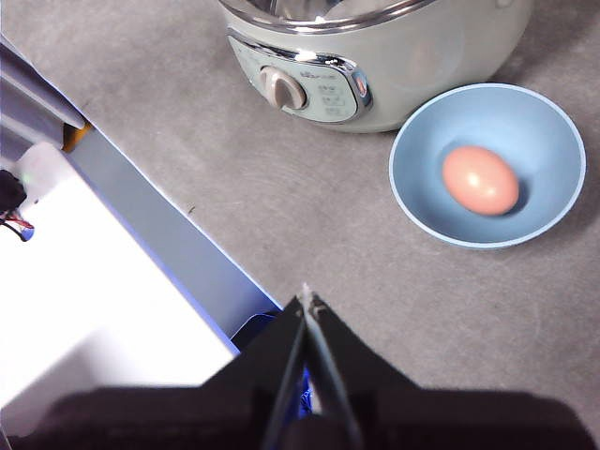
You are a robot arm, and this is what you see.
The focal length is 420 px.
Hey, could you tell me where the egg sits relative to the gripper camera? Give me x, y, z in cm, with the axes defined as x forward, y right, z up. (29.8, 12.2, 3.0)
